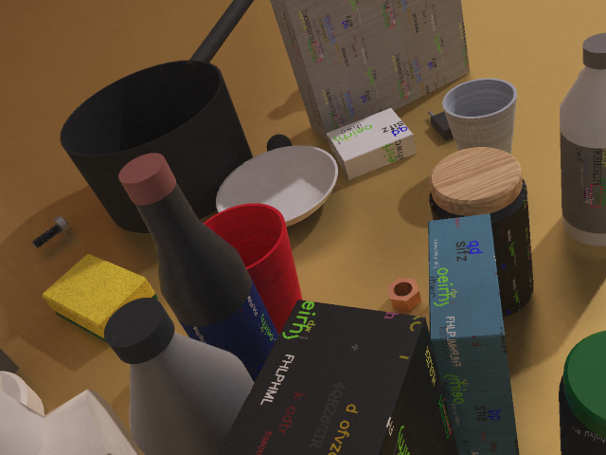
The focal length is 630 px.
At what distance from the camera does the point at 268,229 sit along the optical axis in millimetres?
559

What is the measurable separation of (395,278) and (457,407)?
23.4 cm

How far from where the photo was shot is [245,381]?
33.8 cm

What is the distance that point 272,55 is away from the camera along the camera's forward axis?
1.015m

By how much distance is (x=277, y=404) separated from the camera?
0.260 metres

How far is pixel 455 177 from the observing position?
0.454 m

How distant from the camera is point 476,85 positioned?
2.123ft

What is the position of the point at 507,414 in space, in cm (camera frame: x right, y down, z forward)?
(11.4, 10.5, 34.7)

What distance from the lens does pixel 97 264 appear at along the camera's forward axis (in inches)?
26.37

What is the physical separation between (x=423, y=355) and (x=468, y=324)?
0.160 ft

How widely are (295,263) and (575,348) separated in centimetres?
34.7

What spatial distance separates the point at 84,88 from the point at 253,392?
99.0 centimetres

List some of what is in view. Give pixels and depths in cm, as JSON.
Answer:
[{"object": "nut", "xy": [406, 300], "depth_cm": 53.5}, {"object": "bottle", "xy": [199, 268], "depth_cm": 41.4}]

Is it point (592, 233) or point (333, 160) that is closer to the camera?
point (592, 233)

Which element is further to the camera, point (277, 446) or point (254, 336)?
point (254, 336)

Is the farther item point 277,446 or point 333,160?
point 333,160

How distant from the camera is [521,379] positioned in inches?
18.26

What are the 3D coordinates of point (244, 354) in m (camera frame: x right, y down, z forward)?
(-0.043, 0.092, 0.460)
